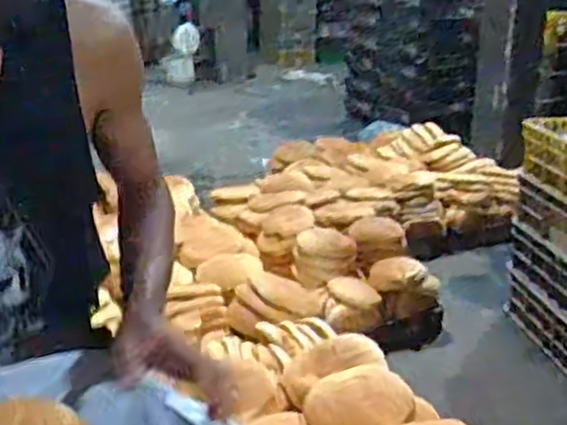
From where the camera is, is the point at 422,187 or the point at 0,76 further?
the point at 422,187

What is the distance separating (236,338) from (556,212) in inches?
32.75

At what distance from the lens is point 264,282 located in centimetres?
178.3

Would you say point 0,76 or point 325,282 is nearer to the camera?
point 0,76

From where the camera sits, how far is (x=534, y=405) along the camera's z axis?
1.63m

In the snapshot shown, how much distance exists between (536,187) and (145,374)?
4.315ft

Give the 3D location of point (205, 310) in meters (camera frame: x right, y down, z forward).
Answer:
(-0.170, 0.214, 1.573)

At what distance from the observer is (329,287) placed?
1797mm

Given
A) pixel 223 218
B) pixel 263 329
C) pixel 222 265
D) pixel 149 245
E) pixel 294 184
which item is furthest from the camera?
pixel 294 184

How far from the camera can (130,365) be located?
78.4 centimetres

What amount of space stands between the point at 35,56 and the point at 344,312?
117.6 cm

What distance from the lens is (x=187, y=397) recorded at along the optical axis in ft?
2.58

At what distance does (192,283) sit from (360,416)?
690mm

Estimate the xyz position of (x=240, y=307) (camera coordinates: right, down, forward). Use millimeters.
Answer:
(-95, 208, 1590)

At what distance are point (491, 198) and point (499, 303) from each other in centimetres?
55.6

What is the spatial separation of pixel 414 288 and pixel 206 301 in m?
0.57

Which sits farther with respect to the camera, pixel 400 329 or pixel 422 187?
pixel 422 187

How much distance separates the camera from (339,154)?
262.4cm

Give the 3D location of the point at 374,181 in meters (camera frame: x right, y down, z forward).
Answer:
(0.319, -0.109, 2.528)

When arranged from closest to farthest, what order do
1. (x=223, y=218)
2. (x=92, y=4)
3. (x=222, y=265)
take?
(x=92, y=4)
(x=222, y=265)
(x=223, y=218)

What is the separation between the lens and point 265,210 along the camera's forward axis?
6.801 ft

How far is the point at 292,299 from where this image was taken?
5.700 feet

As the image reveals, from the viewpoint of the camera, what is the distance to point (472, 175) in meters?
2.49
